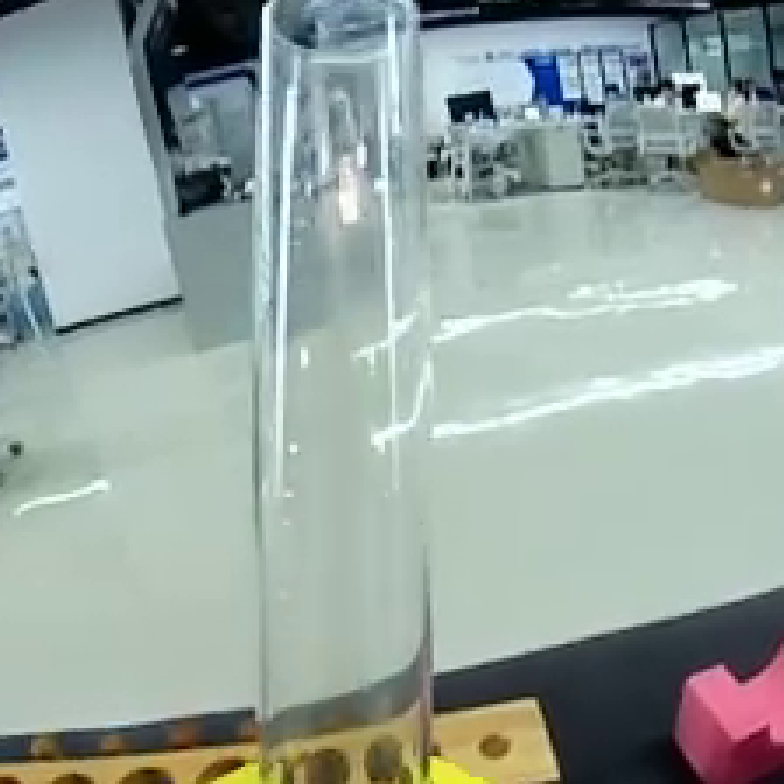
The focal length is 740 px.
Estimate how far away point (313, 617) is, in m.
0.088
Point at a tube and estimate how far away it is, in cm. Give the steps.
Position in the image: (348, 666)
Edge pixels: (265, 623), (429, 622)
Apparent span = sqrt((429 - 265)**2 + (623 - 622)**2) = 164 px
Physical span ~ 2.0 cm
Depth = focal length * physical span / apparent span = 740 * 2.0 / 164 = 9.0 cm
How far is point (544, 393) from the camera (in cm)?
267.7
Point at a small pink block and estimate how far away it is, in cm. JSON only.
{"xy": [743, 733], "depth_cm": 25.6}
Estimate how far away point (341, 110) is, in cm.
8.7
